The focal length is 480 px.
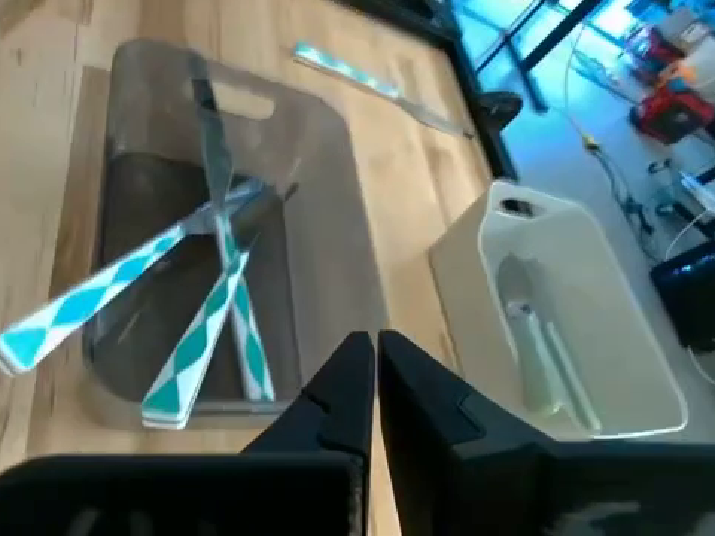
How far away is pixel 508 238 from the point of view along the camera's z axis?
455 millimetres

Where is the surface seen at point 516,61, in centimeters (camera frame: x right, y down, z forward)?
(108.4, -141.6, 337.1)

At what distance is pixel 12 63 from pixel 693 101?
4.879m

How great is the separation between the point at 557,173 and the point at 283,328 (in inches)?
112.65

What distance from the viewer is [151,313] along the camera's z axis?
265 millimetres

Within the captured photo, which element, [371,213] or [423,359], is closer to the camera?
[423,359]

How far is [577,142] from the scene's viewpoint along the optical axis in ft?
10.554

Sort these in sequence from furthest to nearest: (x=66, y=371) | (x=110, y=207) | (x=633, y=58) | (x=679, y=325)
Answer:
1. (x=633, y=58)
2. (x=679, y=325)
3. (x=110, y=207)
4. (x=66, y=371)

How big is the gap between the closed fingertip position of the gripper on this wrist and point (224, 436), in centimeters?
18.0

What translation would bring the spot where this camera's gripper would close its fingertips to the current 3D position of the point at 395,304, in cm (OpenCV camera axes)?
(2.4, 0.9, 26.3)

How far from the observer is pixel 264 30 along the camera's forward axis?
45.0cm

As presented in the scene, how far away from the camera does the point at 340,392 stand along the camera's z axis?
7.3cm

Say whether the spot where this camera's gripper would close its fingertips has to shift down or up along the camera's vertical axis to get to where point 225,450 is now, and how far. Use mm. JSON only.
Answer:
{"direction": "down", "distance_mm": 78}

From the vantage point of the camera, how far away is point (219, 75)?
28.7cm

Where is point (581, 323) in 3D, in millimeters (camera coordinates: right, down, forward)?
(196, 49, 434)

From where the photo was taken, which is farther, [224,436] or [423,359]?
[224,436]

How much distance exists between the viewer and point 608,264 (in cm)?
42.1

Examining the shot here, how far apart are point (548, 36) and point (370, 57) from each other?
328.9cm

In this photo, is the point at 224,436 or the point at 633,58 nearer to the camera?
the point at 224,436

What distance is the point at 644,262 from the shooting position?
2.853 m

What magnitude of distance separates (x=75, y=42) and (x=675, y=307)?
3129 mm

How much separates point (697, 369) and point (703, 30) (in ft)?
11.692

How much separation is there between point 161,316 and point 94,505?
0.824ft

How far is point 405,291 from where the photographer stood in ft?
1.268

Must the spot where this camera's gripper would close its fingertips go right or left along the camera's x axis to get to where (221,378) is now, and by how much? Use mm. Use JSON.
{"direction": "left", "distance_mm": 81}

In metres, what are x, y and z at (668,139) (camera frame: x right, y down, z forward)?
(2.603, -1.083, 4.184)

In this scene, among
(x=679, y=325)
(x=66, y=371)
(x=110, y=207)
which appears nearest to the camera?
(x=66, y=371)
